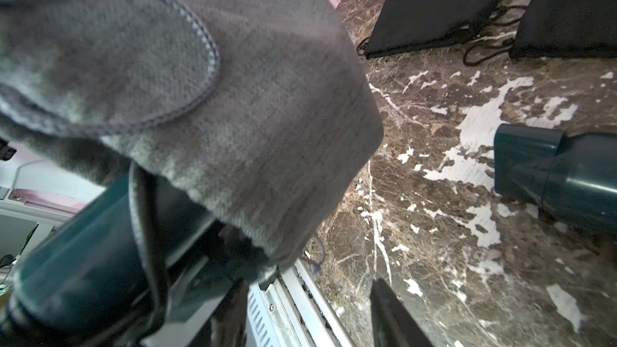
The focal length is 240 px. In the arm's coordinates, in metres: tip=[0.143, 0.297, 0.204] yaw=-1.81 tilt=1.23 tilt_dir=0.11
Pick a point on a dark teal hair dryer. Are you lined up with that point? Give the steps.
Dark teal hair dryer: at (585, 176)
Spot straight below the gripper: (469, 320)
Gap right in the image ≈ 0.108 m
Gap up in the image ≈ 0.067 m
Image right, in the arm's axes = (cos(yaw), sin(yaw)) = (cos(-1.81), sin(-1.81)) = (-0.237, -0.972)
Image up, in the arm's axes = (-sin(yaw), cos(yaw)) = (0.972, -0.237)
Move = gap right × image right + gap up × image up = 0.108 × (-0.237, -0.972) + 0.067 × (0.972, -0.237) = (0.040, -0.121) m
New position = tip + move = (0.143, 0.297) + (0.040, -0.121) = (0.183, 0.176) m
Distance to move = √(0.040² + (-0.121)²) = 0.127 m
Lined up (within 0.02 m)? 0.127 ≥ 0.02, so no
